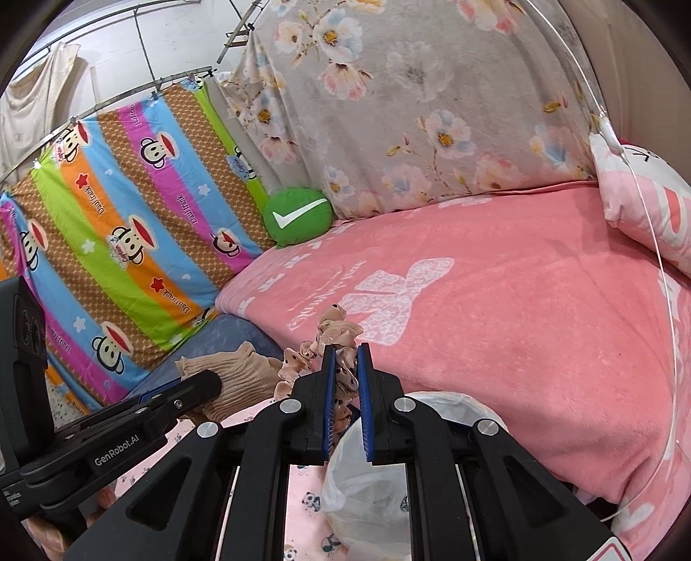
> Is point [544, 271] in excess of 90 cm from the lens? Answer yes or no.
No
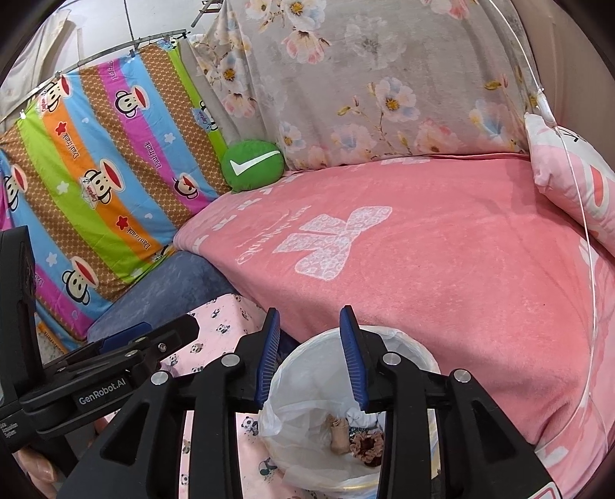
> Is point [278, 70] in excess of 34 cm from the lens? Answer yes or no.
Yes
